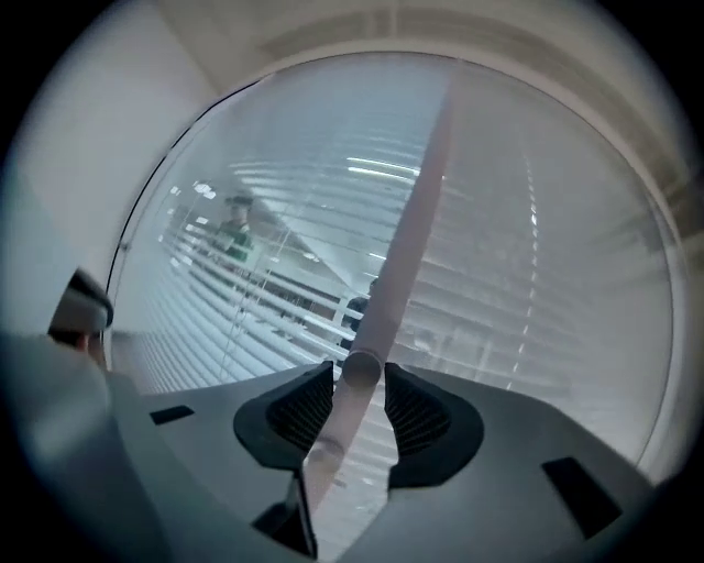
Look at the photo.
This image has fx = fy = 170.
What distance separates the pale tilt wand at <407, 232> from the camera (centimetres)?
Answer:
I'd estimate 14.5 centimetres.
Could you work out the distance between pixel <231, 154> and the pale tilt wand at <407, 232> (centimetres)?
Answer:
Roughly 45.1 centimetres.
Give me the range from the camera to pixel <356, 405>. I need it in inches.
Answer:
Its depth is about 4.4 inches.
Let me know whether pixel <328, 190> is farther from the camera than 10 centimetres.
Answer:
Yes
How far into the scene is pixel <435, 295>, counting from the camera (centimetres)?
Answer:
13.4 centimetres or so.
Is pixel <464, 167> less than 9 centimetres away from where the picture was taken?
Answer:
No
